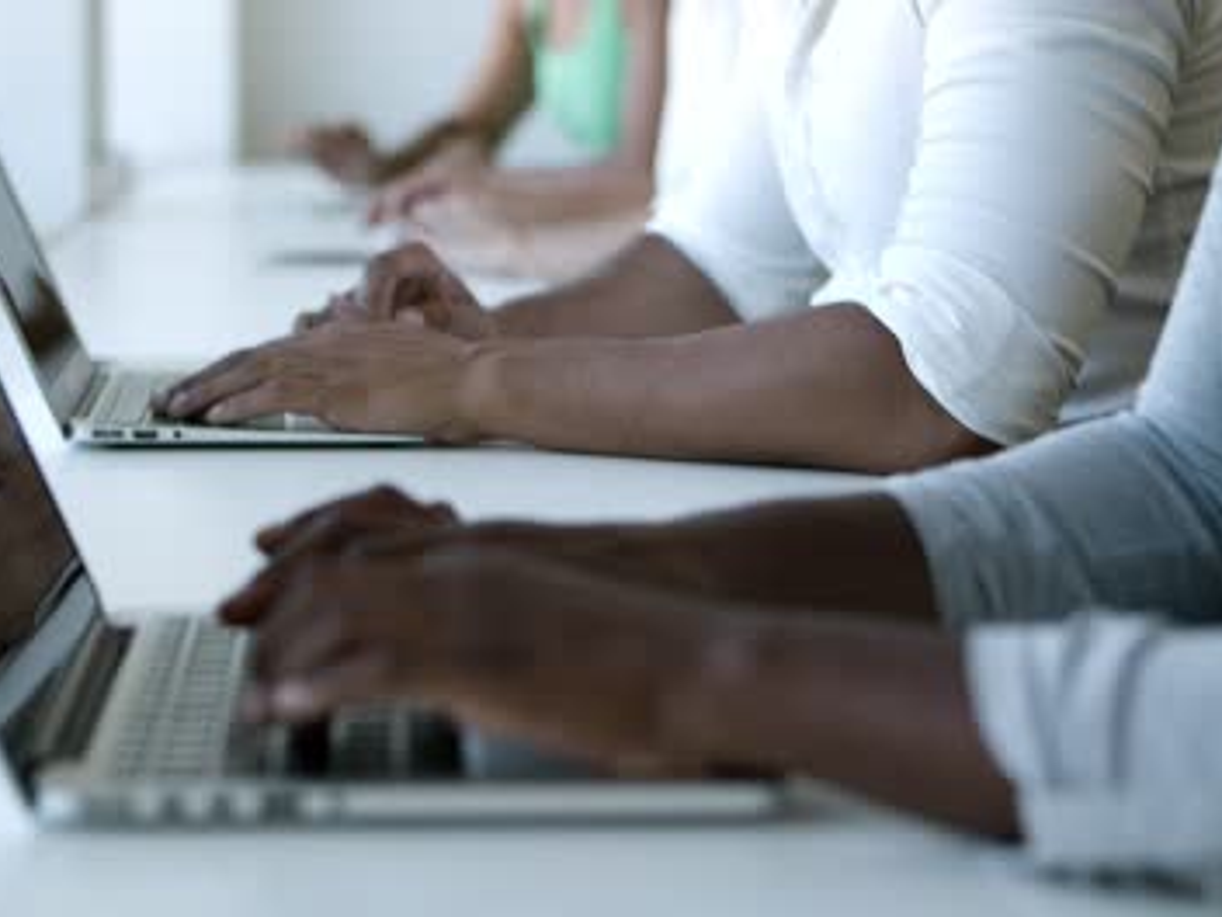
- From where this photo was taken, how far away is the laptop seen at (53, 328)?
- About 2.15 m.
- what is distance of the laptop keyboard seen at (216, 741) to the camera
- About 1.46 m.
- I want to know how far the laptop seen at (53, 328) is from the laptop keyboard seen at (216, 741).
- About 0.72 m.
